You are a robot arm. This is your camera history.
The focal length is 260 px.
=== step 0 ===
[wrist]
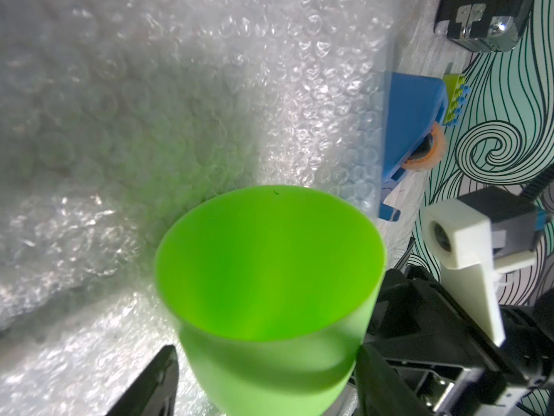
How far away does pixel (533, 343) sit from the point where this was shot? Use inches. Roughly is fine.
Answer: 8 inches.
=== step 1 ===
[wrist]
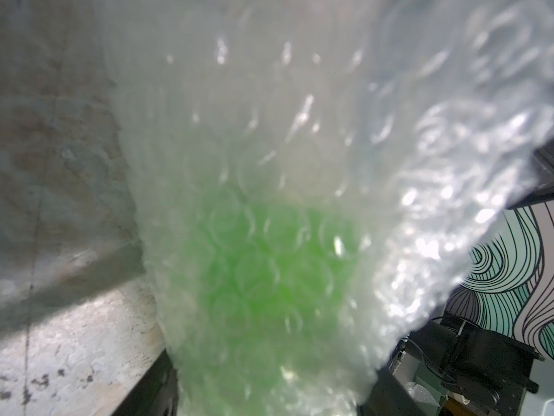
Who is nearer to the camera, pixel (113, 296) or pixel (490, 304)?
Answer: Pixel (113, 296).
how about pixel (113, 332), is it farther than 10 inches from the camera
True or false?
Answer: False.
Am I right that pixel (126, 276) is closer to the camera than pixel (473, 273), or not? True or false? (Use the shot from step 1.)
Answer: True.
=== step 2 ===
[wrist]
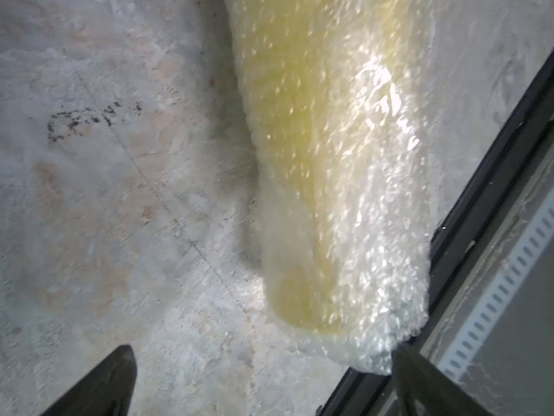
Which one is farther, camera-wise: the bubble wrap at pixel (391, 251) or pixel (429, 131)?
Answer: Pixel (429, 131).
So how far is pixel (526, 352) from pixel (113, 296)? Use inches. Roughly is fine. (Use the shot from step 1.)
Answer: 19 inches.
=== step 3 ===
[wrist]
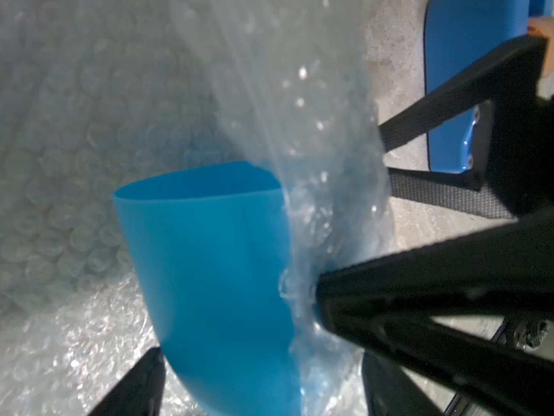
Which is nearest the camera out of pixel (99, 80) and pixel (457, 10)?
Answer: Pixel (99, 80).
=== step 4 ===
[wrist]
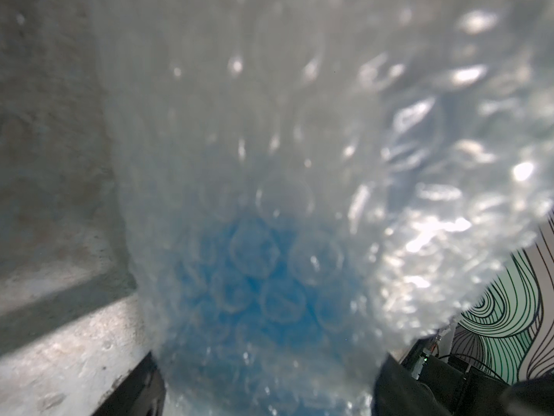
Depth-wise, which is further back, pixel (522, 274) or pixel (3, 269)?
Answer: Pixel (522, 274).
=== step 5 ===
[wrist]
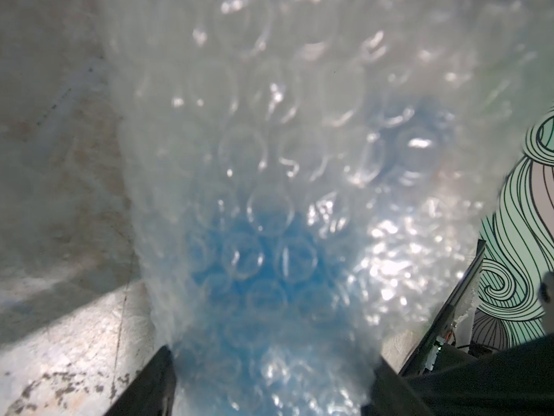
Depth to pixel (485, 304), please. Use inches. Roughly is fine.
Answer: 26 inches.
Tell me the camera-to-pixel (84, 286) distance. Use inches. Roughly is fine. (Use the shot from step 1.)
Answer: 4 inches.
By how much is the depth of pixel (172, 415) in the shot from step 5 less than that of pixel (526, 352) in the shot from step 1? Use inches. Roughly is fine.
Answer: 11 inches.
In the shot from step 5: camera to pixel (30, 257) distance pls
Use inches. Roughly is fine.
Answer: 3 inches.
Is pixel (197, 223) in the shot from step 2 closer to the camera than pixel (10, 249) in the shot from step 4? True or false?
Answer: False.
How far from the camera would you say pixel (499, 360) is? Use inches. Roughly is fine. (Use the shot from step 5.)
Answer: 4 inches.
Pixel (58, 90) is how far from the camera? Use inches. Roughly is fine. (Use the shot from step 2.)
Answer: 6 inches.
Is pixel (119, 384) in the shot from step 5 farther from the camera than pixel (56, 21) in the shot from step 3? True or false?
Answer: True.
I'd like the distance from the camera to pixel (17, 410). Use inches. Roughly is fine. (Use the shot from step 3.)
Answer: 4 inches.
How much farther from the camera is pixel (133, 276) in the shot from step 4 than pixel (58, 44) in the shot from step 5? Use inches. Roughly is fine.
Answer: 1 inch.
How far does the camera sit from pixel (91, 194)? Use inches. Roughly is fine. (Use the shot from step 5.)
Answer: 4 inches.
